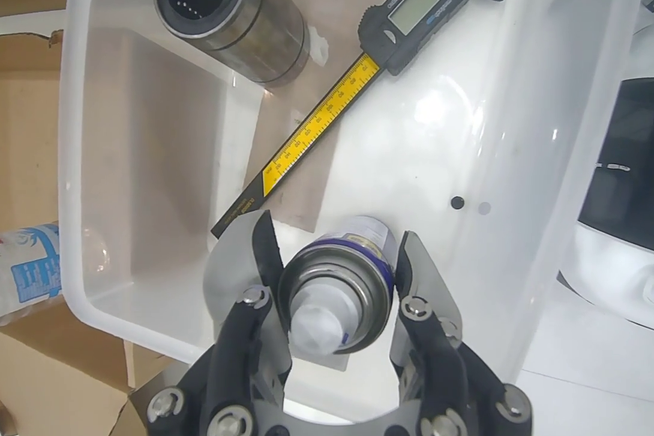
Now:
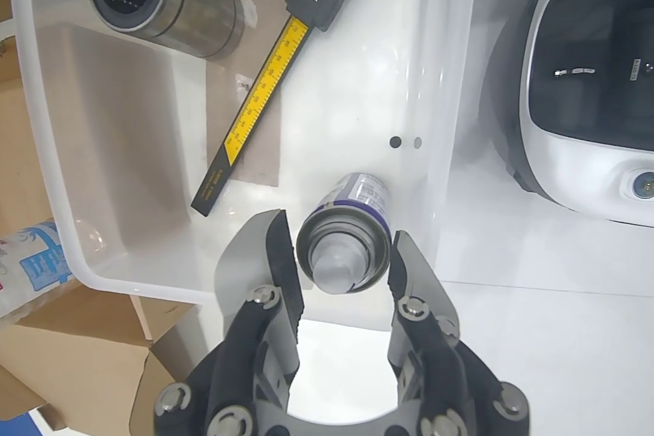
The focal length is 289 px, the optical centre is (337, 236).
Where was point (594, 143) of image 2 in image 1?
[622, 240]
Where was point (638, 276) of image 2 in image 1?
[641, 378]
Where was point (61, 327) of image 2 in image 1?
[37, 344]
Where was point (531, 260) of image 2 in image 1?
[536, 343]
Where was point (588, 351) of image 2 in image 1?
out of view
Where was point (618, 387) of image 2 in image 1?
out of view
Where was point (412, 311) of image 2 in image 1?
on the gripper
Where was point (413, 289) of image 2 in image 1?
on the gripper
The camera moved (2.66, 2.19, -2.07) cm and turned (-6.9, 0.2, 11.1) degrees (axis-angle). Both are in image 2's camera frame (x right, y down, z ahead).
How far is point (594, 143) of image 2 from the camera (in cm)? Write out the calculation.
Same point in image 1: (622, 240)
Lens distortion: too large to triangulate
Depth by eye ~ 51.1 cm
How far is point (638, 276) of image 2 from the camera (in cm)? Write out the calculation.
Same point in image 1: (641, 378)
Lens distortion: too large to triangulate
Depth by eye ~ 86.9 cm
